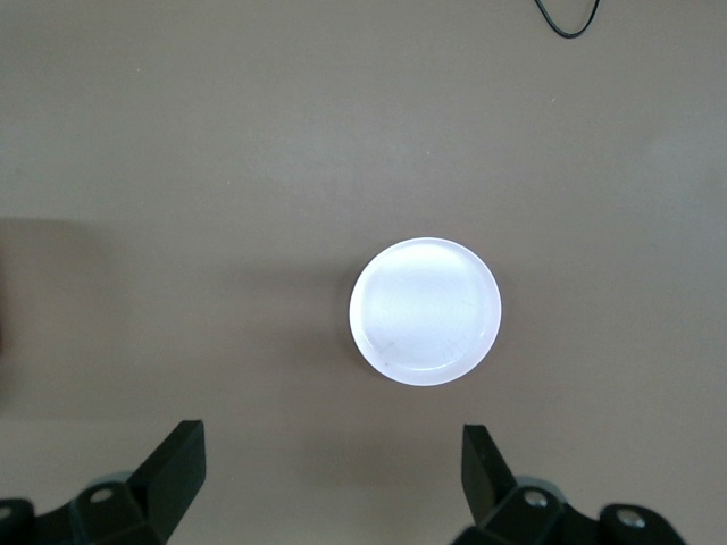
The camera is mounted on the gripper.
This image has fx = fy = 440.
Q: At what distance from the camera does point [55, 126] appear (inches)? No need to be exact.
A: about 20 inches
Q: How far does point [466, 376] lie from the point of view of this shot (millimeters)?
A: about 567 millimeters
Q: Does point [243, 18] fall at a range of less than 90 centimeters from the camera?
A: yep
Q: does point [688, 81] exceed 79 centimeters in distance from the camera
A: nope
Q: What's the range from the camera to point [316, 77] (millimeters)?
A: about 509 millimeters
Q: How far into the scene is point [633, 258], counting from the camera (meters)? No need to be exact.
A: about 0.55 meters
